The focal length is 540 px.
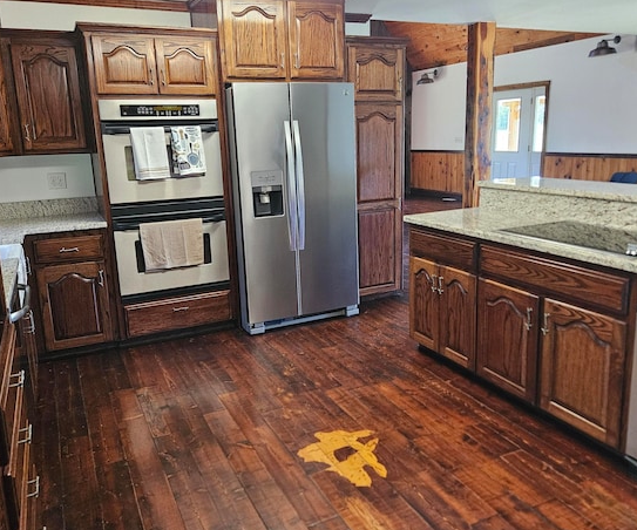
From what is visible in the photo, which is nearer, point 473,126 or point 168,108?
point 168,108

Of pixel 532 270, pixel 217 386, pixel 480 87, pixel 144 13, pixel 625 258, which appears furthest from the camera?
pixel 480 87

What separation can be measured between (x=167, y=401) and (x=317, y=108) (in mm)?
2053

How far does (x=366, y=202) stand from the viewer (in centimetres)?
408

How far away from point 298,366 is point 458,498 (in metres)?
1.38

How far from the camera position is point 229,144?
348cm

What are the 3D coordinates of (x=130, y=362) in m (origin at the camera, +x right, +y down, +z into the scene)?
(-1.17, 0.61, 3.38)

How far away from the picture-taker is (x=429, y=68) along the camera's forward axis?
10574mm

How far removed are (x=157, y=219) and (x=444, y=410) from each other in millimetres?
2069

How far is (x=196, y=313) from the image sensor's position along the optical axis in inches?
146

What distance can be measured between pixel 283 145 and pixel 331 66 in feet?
2.26

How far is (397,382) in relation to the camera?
299cm

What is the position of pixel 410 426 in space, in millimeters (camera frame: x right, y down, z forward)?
(426, 751, 2550)

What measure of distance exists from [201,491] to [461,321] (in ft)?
5.20

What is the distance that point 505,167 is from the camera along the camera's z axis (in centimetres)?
938

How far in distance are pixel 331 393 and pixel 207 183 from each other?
1588 mm

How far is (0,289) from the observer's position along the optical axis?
5.95 ft

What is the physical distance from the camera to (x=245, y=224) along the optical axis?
354 centimetres

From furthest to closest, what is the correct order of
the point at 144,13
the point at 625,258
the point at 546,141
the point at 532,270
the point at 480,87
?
the point at 546,141
the point at 480,87
the point at 144,13
the point at 532,270
the point at 625,258

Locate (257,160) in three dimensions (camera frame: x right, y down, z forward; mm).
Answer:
(-394, -678, 3465)

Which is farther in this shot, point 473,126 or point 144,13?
point 473,126

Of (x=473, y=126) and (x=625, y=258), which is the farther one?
(x=473, y=126)

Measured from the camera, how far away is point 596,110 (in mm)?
7639
